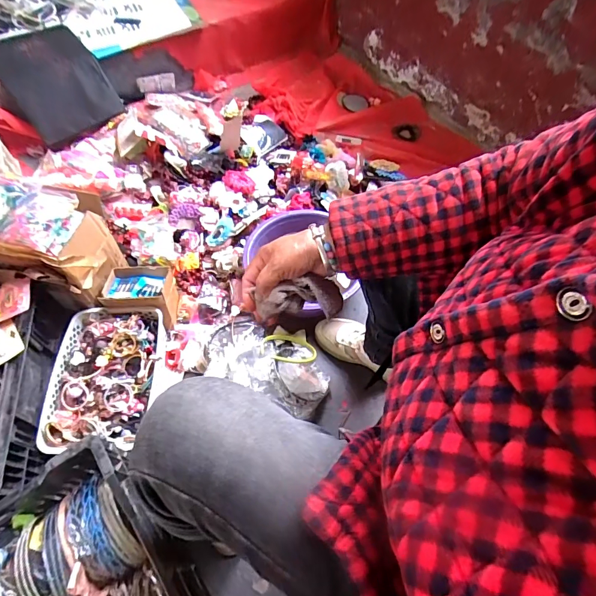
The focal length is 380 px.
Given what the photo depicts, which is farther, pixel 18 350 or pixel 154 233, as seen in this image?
pixel 154 233

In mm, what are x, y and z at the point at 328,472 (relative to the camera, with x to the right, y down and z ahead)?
(27, 153, 334)

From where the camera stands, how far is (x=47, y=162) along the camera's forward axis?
1159 mm

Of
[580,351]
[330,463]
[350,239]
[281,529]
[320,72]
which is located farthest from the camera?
[320,72]

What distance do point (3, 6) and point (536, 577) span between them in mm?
2078

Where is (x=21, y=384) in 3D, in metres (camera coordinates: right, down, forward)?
(-0.488, 0.153, 0.673)

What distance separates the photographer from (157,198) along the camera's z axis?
1115 mm

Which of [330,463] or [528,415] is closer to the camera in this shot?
[528,415]

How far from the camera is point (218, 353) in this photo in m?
0.84

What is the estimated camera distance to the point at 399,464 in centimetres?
23.4

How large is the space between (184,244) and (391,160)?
70.4 cm

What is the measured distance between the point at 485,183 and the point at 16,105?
1.63 metres

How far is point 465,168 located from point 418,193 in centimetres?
5.3

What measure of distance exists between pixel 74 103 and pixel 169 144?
438 mm

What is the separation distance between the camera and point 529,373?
0.607 feet

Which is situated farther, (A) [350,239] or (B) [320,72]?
(B) [320,72]

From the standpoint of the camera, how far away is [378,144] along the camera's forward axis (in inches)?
49.59

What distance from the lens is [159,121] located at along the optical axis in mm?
1223

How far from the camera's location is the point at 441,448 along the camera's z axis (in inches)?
8.30

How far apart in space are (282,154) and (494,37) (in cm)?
67.4

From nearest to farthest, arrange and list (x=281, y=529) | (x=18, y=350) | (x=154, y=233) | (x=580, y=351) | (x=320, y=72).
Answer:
(x=580, y=351) → (x=281, y=529) → (x=18, y=350) → (x=154, y=233) → (x=320, y=72)

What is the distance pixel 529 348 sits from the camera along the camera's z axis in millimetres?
190

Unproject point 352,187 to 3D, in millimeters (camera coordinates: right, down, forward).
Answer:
(149, -303, 1043)
